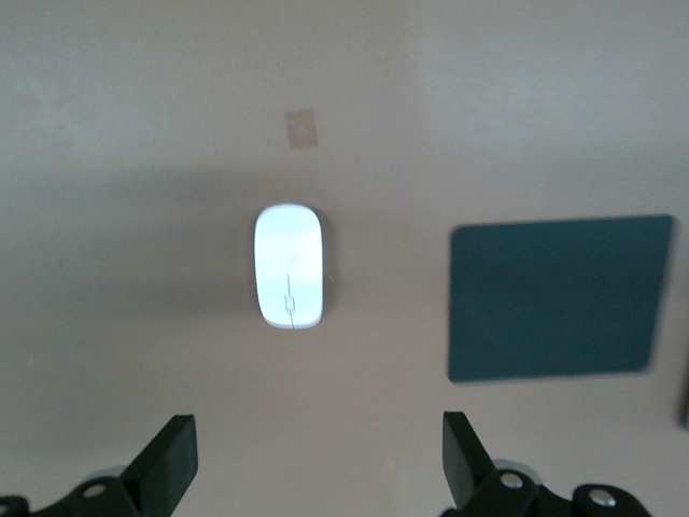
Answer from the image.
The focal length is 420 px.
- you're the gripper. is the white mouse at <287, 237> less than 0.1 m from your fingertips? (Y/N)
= N
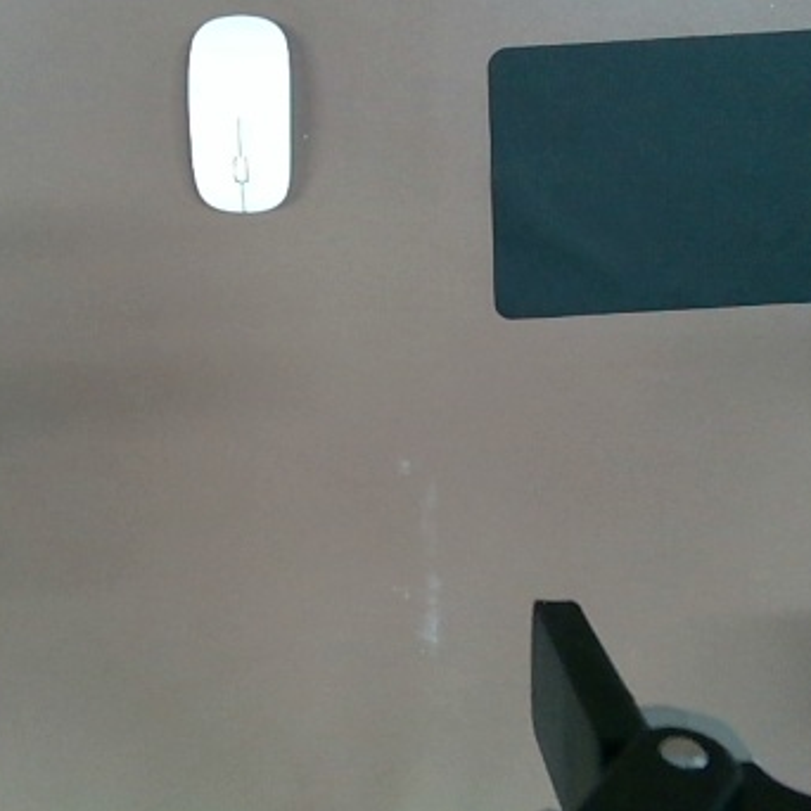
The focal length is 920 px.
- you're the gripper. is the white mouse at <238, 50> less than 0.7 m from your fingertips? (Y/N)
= Y
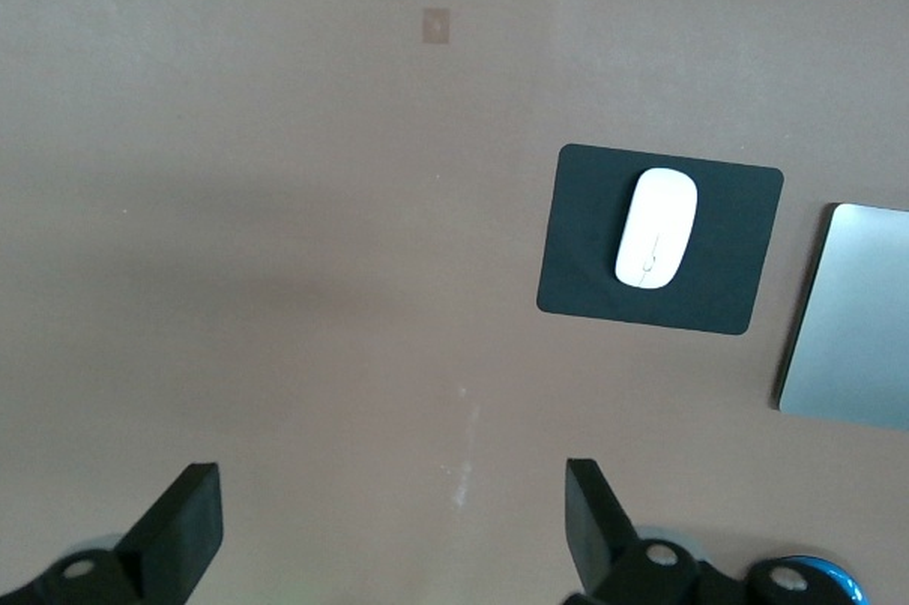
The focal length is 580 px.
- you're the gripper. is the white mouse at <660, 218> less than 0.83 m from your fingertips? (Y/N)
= Y
